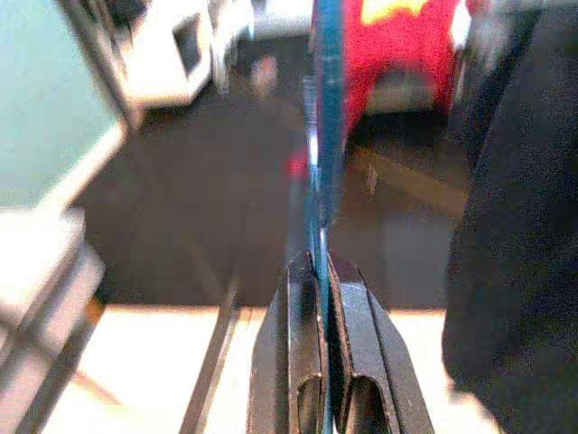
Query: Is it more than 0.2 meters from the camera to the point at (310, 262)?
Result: No.
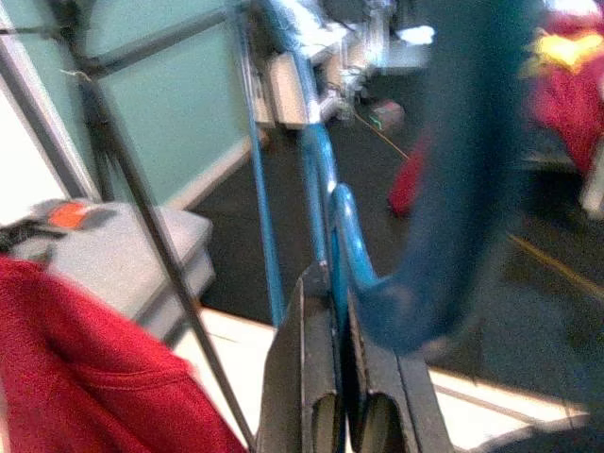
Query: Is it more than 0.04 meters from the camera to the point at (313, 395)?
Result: Yes.
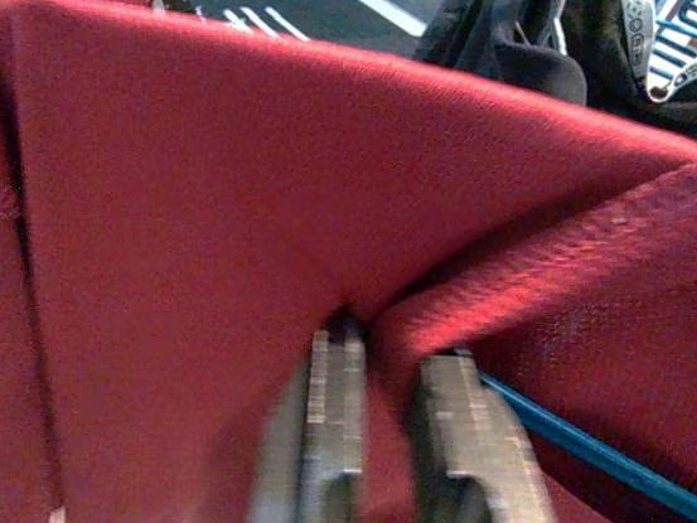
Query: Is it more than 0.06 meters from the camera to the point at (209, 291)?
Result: Yes.
